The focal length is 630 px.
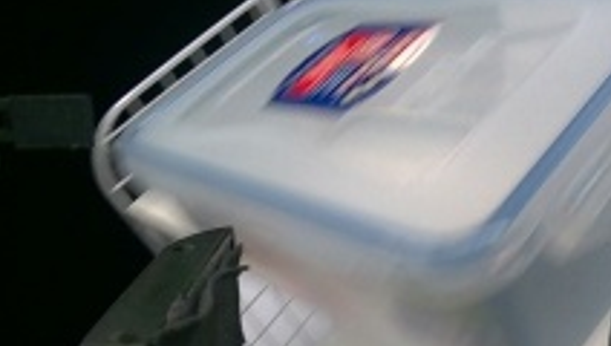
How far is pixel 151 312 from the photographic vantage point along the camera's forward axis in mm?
80

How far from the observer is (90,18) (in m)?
0.94

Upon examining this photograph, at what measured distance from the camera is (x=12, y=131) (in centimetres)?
30.1

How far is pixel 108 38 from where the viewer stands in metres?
0.95
